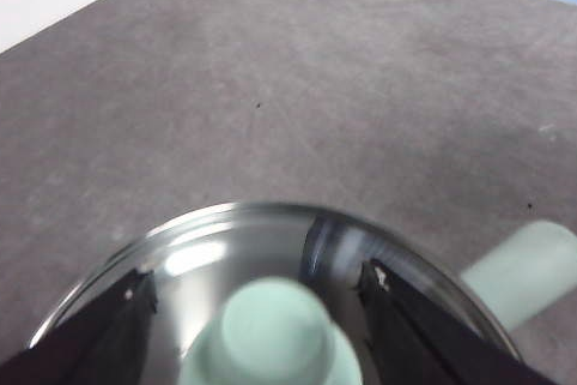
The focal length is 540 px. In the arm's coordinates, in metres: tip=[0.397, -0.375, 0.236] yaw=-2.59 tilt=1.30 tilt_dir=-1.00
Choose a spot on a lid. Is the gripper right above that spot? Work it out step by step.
Lid: at (268, 341)
Spot straight below the gripper: (263, 298)
Gap right in the image ~ 0.001 m
Gap up in the image ~ -0.011 m
Image right, in the arm's axes = (cos(yaw), sin(yaw)) = (cos(-2.59), sin(-2.59)) = (-0.852, -0.524)
Image up, in the arm's axes = (-sin(yaw), cos(yaw)) = (0.524, -0.852)
Move = gap right * image right + gap up * image up = 0.001 * (-0.852, -0.524) + (-0.011) * (0.524, -0.852) = (-0.007, 0.009) m
New position = tip + move = (0.397, -0.375) + (-0.007, 0.009) = (0.390, -0.366) m
Length of the move = sqrt((-0.007)**2 + 0.009**2) = 0.011 m
Lined up (within 0.02 m)? 0.011 < 0.02, so yes
